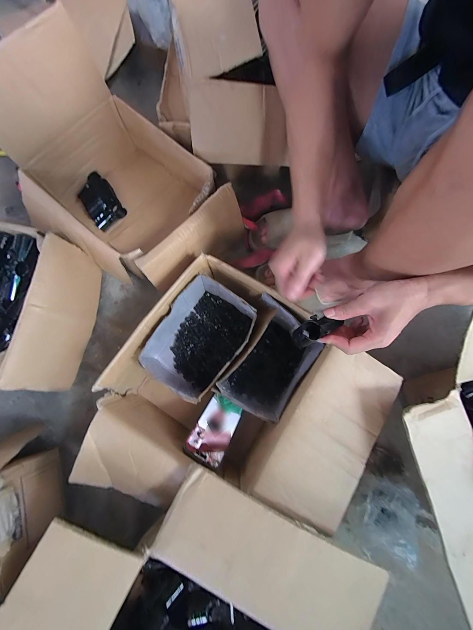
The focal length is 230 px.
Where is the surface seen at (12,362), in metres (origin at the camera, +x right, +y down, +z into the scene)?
(-0.394, 0.084, 0.409)

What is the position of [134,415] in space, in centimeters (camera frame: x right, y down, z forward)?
(-18.1, 17.7, 41.2)

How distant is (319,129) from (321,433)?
0.444 m

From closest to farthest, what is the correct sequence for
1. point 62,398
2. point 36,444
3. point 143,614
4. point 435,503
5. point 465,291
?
point 465,291 < point 435,503 < point 143,614 < point 36,444 < point 62,398

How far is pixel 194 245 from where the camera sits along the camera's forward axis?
495 millimetres

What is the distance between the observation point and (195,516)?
1.063ft

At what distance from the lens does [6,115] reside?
0.446 meters

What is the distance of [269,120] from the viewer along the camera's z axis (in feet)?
1.627

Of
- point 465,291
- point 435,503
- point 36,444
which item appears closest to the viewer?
point 465,291

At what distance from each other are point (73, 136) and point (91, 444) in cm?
65.5

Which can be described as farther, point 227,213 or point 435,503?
point 227,213

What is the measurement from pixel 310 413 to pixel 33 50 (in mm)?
828

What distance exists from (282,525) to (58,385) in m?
0.479

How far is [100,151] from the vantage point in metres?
0.596

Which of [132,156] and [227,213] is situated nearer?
[227,213]

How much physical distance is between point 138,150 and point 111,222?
0.763 ft

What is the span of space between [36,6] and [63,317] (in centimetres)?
119.5

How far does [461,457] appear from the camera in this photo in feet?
1.154

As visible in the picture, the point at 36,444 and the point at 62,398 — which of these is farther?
the point at 62,398

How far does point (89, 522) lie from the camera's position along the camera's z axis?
42.4 centimetres

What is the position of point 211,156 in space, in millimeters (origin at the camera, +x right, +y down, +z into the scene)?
(-54, -344, 504)

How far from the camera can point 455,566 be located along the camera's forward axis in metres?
0.298

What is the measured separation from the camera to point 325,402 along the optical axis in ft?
1.246
